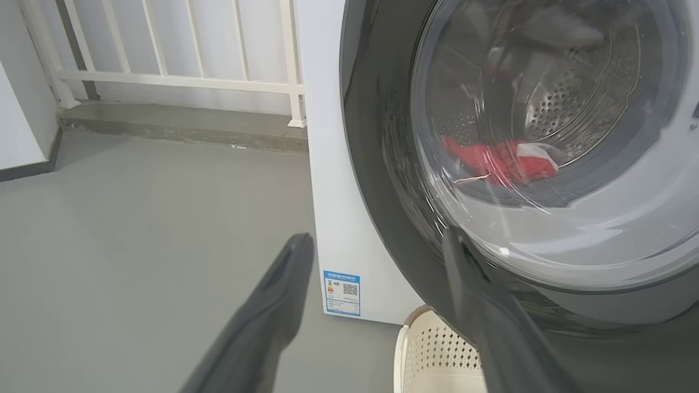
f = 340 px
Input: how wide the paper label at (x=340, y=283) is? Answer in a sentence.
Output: I'd estimate 6.1 centimeters.
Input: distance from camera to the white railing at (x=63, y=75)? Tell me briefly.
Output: Estimated at 113.1 centimeters.
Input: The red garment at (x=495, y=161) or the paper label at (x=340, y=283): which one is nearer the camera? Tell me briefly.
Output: The red garment, it seems.
